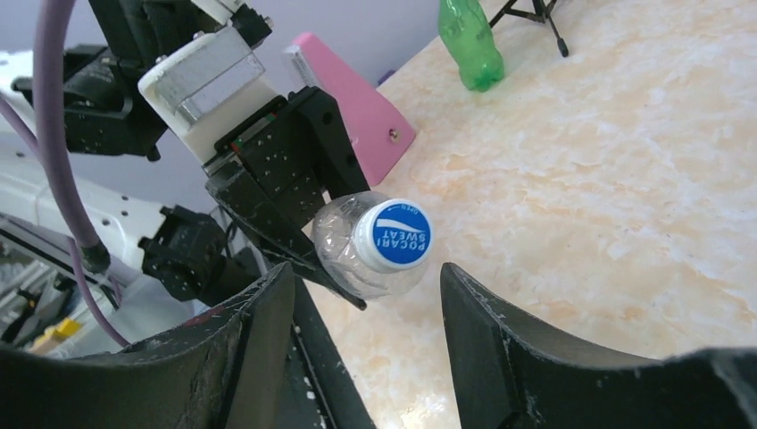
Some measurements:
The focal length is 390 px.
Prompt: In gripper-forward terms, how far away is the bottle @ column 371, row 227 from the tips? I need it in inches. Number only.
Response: 0.6

